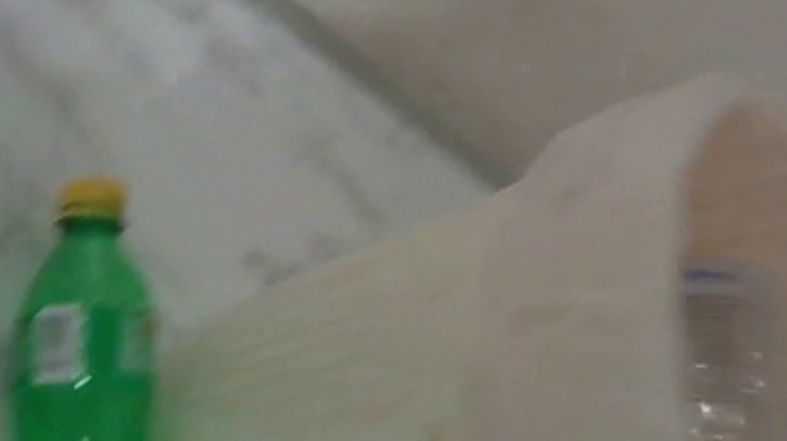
To centre the green bottle seen at 83,390, which direction would be counterproductive to pan, left or right?
Answer: right
With pixel x growing to the right, is the green bottle seen at 83,390's x-coordinate larger or smaller than the gripper's in the camera image?
Answer: smaller
